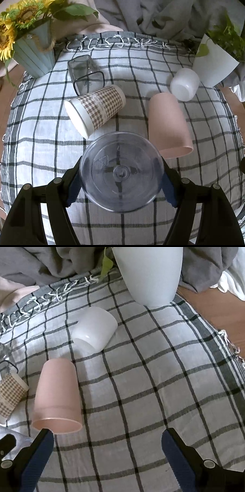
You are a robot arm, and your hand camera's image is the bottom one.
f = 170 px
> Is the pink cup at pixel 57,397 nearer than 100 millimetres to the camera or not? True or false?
False.
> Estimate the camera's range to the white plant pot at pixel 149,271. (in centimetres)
26.0 centimetres.
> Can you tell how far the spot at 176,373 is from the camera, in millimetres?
260 millimetres.
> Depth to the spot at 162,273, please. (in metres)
0.263 metres.
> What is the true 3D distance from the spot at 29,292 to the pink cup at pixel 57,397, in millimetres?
414 millimetres.
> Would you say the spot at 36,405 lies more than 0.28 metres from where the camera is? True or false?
False.
